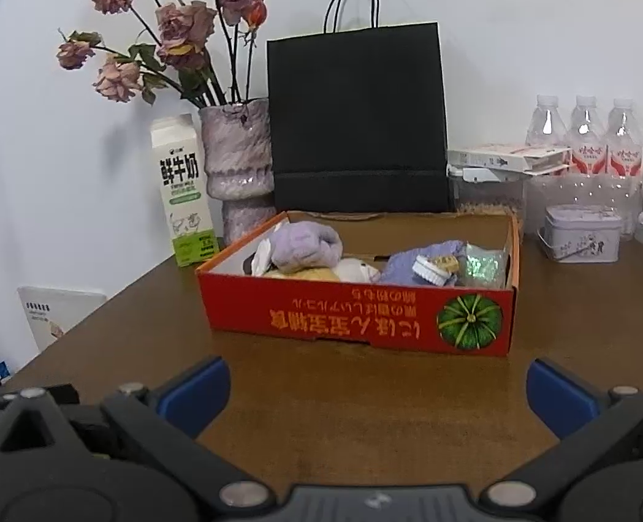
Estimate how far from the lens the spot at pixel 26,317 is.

120.9 cm.

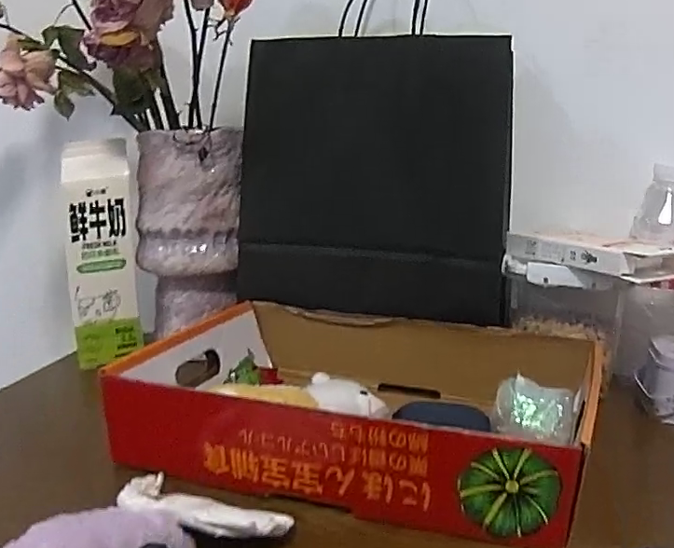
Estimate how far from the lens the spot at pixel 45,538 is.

29.1 cm.

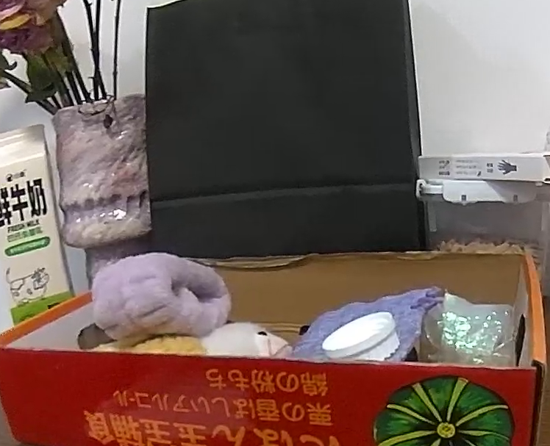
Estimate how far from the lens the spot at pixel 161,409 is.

25.9 cm.

